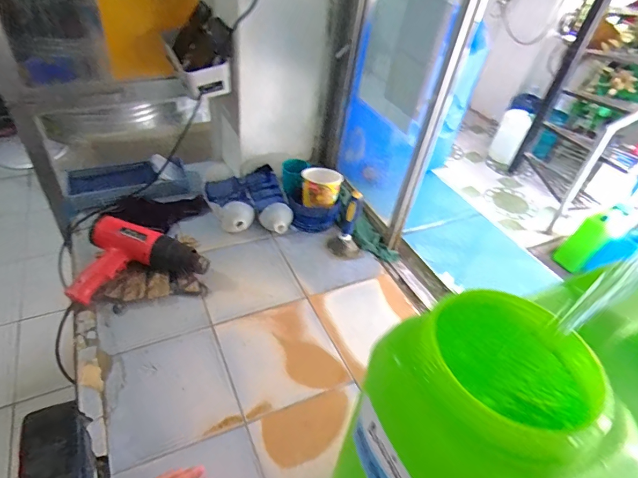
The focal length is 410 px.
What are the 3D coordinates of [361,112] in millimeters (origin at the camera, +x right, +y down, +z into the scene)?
(97, -294, 952)

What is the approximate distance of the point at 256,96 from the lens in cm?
92.7

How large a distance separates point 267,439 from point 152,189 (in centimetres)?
65.7

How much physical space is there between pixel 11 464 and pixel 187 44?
4.657ft

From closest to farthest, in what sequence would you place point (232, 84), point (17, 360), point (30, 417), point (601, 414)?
point (601, 414), point (232, 84), point (30, 417), point (17, 360)

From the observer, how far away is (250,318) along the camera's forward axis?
2.587 ft

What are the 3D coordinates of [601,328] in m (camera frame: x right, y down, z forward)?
(0.207, 0.066, 0.316)

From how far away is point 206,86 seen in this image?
89.0 centimetres

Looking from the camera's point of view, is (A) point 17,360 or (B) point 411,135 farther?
(A) point 17,360

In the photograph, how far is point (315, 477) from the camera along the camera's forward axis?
1.986 ft

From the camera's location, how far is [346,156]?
1.068 meters

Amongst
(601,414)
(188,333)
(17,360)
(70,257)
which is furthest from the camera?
(17,360)

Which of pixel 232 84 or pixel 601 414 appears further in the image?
pixel 232 84

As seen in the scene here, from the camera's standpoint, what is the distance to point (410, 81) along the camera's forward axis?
832 millimetres

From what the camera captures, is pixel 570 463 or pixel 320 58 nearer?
pixel 570 463

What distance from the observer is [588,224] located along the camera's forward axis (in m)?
2.505

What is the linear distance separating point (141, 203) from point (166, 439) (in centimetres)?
58.7

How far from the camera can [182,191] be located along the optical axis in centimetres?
107.1

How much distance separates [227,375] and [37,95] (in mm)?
913

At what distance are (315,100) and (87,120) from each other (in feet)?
4.908

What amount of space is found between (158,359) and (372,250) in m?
0.513

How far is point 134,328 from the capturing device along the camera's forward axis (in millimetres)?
740

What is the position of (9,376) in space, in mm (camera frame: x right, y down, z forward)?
(-1296, 578, 1607)
